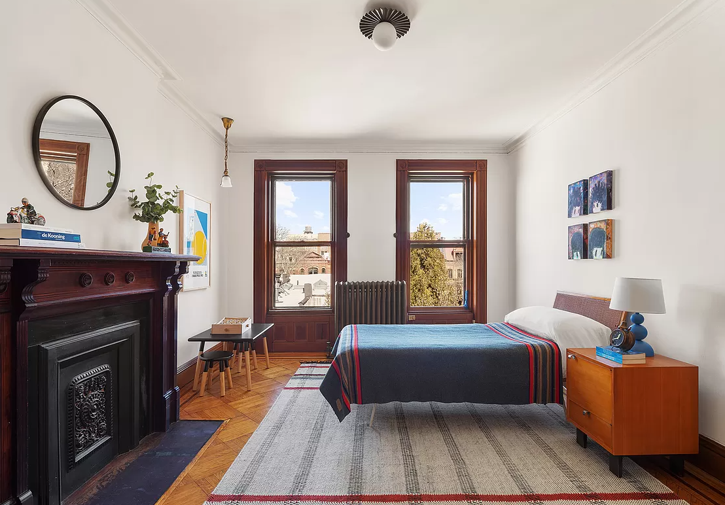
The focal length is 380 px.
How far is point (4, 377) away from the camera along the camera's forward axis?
5.09 ft

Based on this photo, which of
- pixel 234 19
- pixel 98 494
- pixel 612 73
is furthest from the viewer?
pixel 612 73

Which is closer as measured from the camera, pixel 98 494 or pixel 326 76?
pixel 98 494

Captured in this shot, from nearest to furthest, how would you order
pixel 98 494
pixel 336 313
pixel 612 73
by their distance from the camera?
pixel 98 494, pixel 612 73, pixel 336 313

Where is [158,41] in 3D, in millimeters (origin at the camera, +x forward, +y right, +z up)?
(2651, -1441, 1485)

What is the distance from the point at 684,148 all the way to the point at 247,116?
12.4 ft

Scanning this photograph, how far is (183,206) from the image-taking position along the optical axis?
3692 millimetres

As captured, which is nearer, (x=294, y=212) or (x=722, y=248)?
(x=722, y=248)

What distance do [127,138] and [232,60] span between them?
3.19ft

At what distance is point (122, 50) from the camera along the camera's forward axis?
258 cm

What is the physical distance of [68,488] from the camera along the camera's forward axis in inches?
75.0

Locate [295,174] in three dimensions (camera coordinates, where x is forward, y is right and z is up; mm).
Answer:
(5139, -919, 1058)

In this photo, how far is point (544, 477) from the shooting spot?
2133mm

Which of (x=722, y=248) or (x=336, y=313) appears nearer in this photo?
(x=722, y=248)

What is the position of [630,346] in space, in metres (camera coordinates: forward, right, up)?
(2.24, 1.60, -0.56)

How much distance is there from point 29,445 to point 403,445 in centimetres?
201

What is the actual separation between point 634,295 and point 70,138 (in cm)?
338

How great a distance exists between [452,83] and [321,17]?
4.53ft

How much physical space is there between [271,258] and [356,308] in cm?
136

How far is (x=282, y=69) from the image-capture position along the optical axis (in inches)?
120

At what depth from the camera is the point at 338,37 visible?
102 inches

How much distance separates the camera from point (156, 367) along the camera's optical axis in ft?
8.92

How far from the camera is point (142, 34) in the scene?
2.57 m
